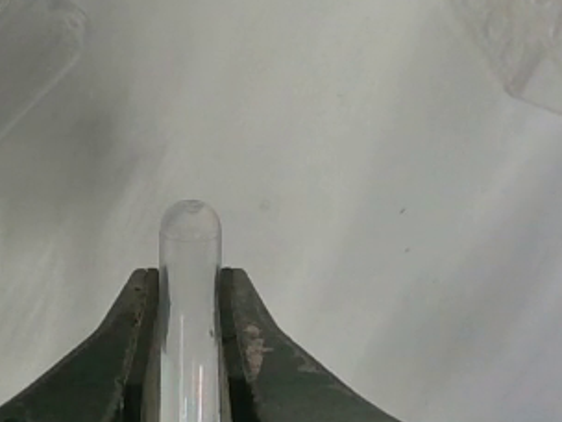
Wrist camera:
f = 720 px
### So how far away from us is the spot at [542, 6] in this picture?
Approximately 25.5 centimetres.

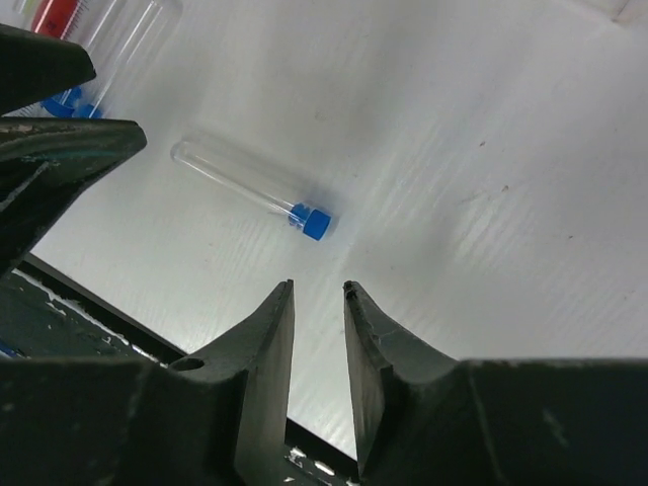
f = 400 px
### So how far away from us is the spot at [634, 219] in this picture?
Approximately 15.4 centimetres.

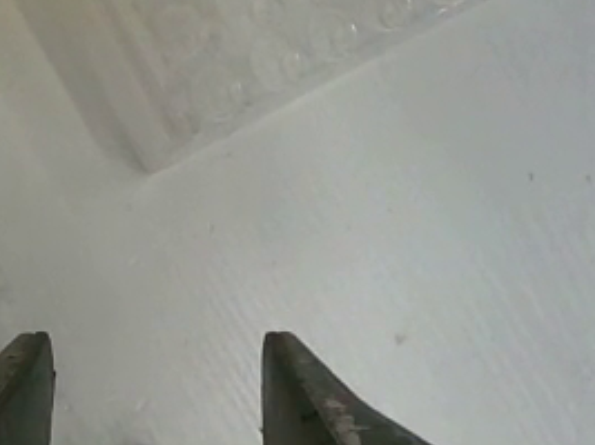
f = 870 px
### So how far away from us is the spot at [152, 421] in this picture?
Approximately 24.4 centimetres.

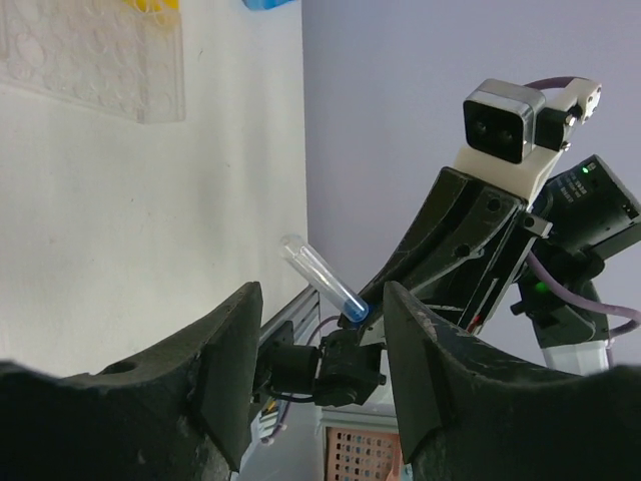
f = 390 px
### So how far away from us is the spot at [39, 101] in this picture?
Approximately 20.6 centimetres.

